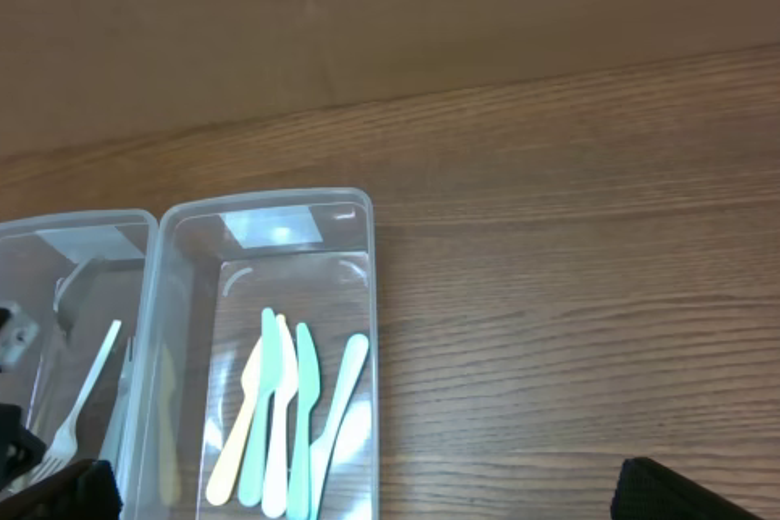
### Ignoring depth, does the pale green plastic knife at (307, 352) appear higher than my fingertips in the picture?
Yes

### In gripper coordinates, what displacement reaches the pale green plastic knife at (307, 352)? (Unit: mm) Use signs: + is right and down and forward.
[-49, 180, 339]

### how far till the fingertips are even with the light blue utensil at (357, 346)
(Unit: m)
0.340

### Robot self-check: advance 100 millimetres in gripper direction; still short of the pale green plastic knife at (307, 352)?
Yes

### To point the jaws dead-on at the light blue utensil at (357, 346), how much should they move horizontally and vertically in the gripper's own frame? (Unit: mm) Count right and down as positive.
[-3, 174]

